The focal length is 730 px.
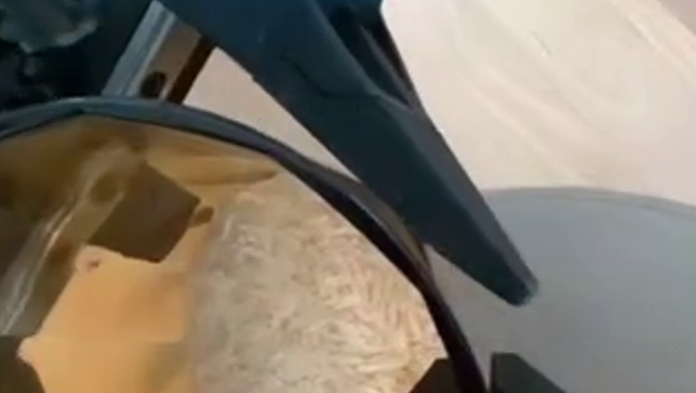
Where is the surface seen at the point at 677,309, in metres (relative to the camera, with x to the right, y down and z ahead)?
(0.099, 0.034, 0.210)

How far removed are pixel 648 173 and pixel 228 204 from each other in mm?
142

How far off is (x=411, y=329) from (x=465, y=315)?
0.11m

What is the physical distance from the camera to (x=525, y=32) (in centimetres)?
25.3

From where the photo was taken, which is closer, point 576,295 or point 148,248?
point 148,248

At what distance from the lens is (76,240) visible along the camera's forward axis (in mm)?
141

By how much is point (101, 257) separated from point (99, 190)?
0.01 m

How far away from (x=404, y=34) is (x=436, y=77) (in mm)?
22

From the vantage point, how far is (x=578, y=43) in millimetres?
243

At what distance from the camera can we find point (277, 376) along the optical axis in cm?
14.4

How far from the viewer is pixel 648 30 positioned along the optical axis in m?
0.23

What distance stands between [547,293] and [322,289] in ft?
0.37

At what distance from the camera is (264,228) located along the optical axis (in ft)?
0.47

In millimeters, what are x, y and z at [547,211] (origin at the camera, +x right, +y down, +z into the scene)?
(66, 5, 235)

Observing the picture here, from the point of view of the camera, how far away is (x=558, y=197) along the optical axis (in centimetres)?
23.4

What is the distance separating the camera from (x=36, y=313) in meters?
0.14

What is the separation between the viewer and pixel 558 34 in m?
0.25

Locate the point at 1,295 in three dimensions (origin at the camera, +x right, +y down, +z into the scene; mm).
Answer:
(-65, 19, 140)

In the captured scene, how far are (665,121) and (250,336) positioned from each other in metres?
0.15

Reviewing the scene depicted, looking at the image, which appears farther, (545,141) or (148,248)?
(545,141)
